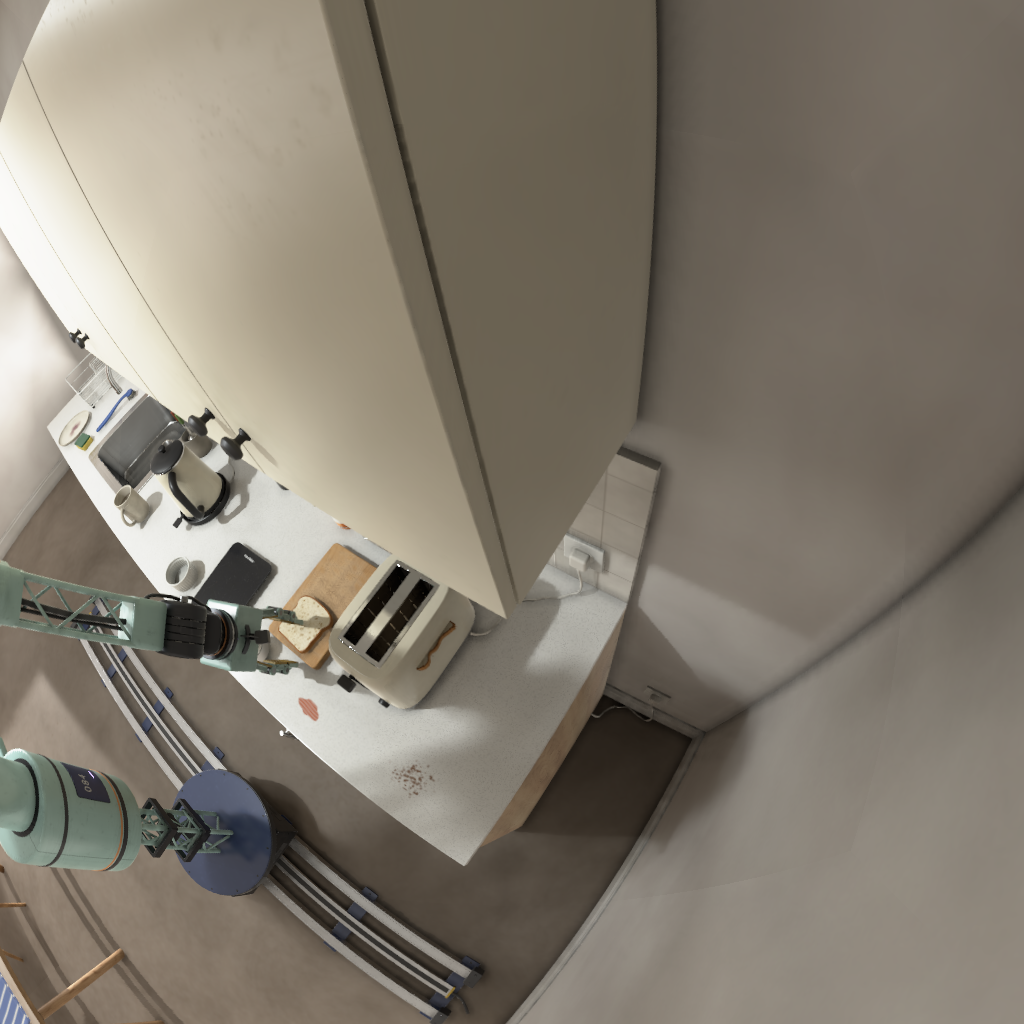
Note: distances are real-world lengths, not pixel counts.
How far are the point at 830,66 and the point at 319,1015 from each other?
8.491 ft

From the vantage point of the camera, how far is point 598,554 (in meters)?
0.893

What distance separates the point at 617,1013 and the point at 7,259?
4.690 metres

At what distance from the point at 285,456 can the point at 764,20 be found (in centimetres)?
58.0

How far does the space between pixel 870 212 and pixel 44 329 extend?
14.464 feet

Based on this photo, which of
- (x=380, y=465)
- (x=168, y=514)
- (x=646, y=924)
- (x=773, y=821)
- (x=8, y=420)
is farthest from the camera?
(x=8, y=420)

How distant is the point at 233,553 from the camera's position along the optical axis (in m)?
1.172

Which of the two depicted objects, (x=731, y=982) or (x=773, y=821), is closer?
(x=731, y=982)

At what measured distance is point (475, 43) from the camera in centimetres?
13.9

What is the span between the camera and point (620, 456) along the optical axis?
0.660m

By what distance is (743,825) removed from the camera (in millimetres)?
696

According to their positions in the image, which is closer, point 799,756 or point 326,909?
point 799,756

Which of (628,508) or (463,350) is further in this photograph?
(628,508)

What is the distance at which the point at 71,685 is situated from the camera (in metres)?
1.949

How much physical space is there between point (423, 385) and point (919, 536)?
0.576 metres

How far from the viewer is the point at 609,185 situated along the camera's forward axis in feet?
0.945

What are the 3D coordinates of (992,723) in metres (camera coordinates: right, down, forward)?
(0.389, 0.171, 0.245)

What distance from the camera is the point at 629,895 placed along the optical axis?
1102mm

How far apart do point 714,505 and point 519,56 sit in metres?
0.594

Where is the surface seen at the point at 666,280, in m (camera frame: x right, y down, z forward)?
(0.148, -0.222, 0.431)

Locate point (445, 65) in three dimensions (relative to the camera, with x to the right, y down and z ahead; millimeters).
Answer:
(-25, -169, 136)

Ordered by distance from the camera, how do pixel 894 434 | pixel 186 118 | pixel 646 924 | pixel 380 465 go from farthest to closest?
pixel 646 924, pixel 894 434, pixel 380 465, pixel 186 118

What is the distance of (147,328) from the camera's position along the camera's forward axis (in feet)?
1.475
